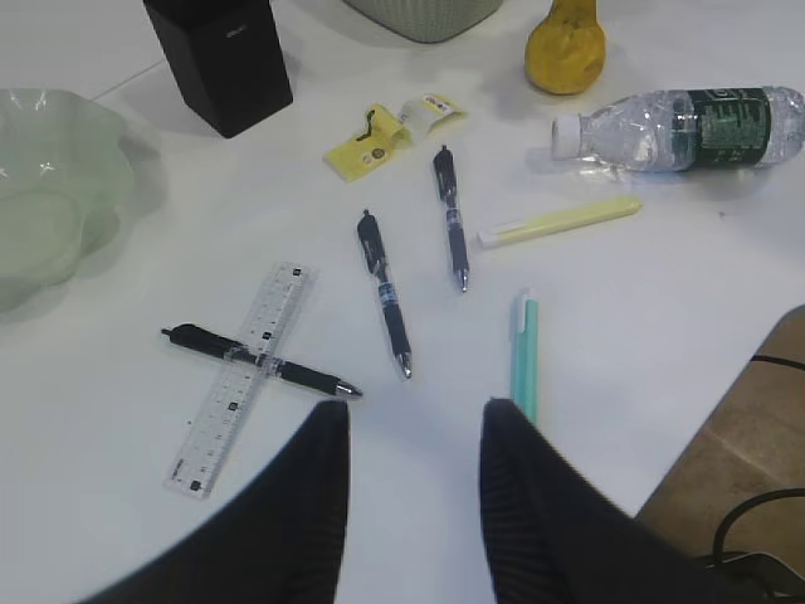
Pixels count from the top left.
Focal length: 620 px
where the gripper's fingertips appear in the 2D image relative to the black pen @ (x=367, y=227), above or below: below
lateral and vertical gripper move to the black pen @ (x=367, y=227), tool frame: 0.031 m left; 0.055 m down
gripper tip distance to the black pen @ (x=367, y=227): 0.351 m
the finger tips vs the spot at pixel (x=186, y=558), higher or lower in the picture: higher
